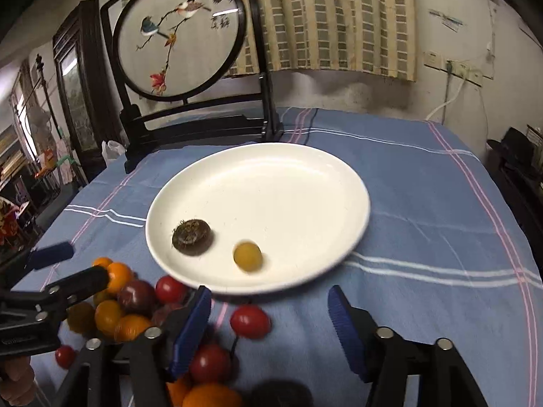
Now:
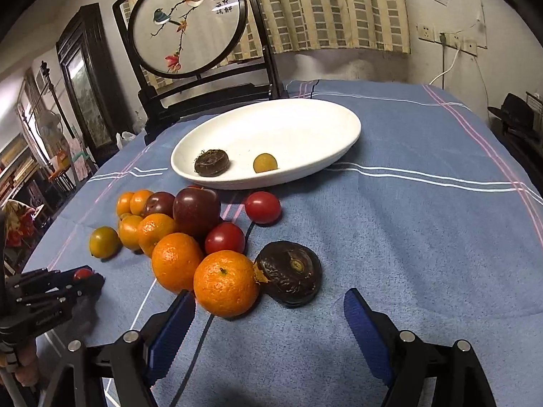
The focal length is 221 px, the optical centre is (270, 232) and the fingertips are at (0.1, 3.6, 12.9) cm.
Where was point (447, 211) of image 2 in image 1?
[445, 321]
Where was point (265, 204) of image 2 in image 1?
[252, 323]
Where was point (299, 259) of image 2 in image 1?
out of view
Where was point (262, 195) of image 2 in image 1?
[248, 312]
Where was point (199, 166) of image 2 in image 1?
[177, 242]
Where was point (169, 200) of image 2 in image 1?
[147, 294]
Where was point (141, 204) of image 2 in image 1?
[118, 284]
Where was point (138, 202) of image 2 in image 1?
[114, 278]
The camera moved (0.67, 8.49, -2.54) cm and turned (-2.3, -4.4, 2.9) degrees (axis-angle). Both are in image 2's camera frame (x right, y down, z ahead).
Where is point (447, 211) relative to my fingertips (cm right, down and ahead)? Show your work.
Same point in image 1: (445, 321)
Lens distortion: too large to triangulate
Depth by eye ≈ 15.6 cm
Right of the camera ≈ 16.5 cm
Down from the camera ≈ -2.0 cm
Offset = (right, down, depth) - fingertips = (16.5, -2.0, 15.6) - (0.1, 3.6, 12.9) = (16.4, -5.6, 2.7) cm
Between the fingers? no
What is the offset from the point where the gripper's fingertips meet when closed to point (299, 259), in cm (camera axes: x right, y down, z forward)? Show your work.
Same point in image 1: out of view, so can't triangulate
Depth by eye ≈ 13.5 cm
Right of the camera = (x - centre x) · depth / focal length = (299 - 270) · 13.5 / 221 = 1.8 cm
Down from the camera = (y - centre y) · depth / focal length = (259 - 232) · 13.5 / 221 = 1.6 cm
Offset = (right, down, depth) - fingertips = (1.8, 1.6, 13.5) - (0.1, 3.6, 12.9) = (1.7, -2.0, 0.6) cm
Between the fingers? maybe
